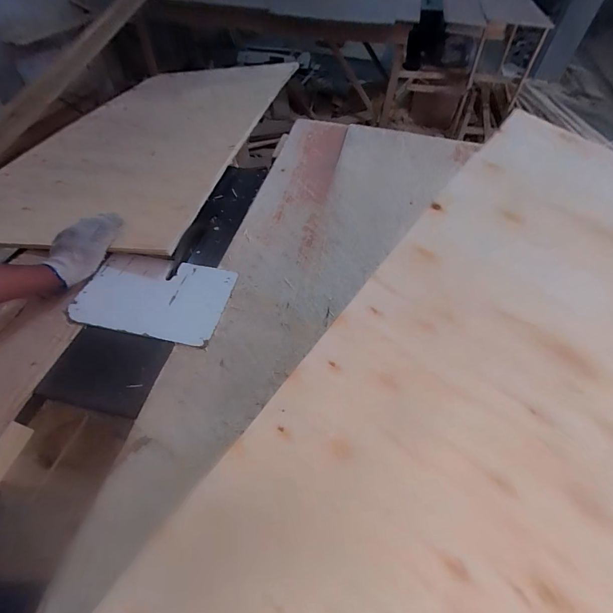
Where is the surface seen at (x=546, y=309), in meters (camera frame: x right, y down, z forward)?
(0.303, 0.004, 0.420)

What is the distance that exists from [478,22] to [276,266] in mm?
2259

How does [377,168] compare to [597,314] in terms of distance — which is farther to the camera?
[377,168]

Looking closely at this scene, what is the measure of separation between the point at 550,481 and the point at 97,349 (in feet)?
1.99

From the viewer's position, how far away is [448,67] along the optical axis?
2.25 m

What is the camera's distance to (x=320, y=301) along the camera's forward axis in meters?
0.59

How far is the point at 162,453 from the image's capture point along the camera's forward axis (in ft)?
1.41

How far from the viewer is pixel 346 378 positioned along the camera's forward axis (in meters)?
0.39

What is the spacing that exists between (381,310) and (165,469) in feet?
1.11

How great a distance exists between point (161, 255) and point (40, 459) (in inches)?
42.39

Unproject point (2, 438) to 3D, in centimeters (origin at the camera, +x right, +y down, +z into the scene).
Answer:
(-39.1, 16.9, 42.8)

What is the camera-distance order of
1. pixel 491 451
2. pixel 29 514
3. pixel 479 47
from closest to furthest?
pixel 491 451 < pixel 29 514 < pixel 479 47

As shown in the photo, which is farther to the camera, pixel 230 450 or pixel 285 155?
pixel 285 155

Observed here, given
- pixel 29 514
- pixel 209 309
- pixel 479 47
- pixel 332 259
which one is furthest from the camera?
pixel 479 47

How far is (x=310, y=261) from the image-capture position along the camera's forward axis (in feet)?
2.16

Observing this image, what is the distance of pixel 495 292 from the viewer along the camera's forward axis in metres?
0.43

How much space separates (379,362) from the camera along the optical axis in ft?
1.28

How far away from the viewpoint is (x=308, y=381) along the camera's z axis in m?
0.38

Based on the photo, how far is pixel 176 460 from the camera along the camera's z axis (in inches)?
16.79

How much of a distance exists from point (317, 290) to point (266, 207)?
0.27m

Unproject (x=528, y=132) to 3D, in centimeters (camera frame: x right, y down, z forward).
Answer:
(34.9, -27.3, 52.2)

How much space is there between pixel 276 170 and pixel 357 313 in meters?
0.58

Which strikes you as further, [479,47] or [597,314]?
[479,47]
